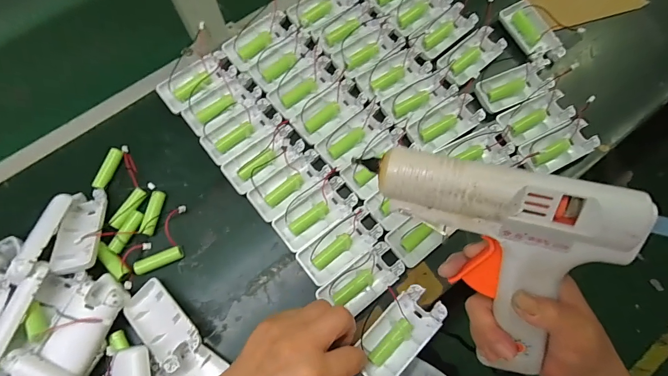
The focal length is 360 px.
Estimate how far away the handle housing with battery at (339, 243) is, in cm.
40.4
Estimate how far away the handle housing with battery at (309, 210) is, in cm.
41.1
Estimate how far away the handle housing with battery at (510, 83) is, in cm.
44.8
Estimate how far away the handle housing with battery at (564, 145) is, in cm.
43.0
